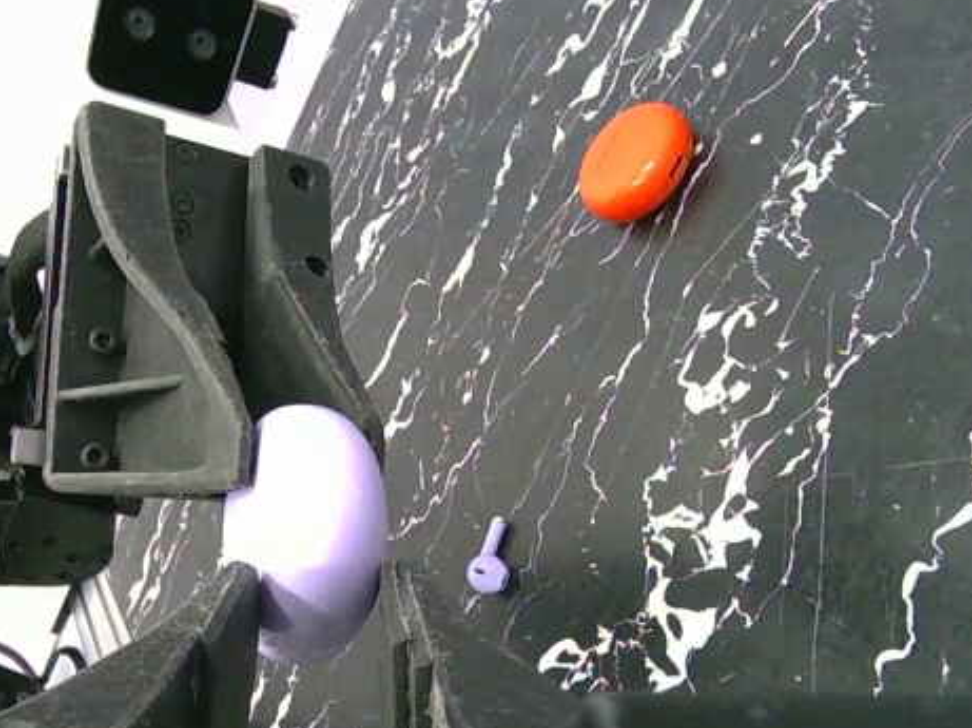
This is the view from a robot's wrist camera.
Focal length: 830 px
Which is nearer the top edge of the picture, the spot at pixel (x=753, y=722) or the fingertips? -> the fingertips
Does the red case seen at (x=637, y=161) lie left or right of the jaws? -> right
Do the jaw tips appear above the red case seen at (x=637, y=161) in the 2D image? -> no
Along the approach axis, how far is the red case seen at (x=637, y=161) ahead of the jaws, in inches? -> 8.8 inches
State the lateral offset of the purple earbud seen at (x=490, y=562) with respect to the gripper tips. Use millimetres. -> 61 millimetres right
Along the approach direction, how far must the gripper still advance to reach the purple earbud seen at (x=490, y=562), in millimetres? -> 107 millimetres
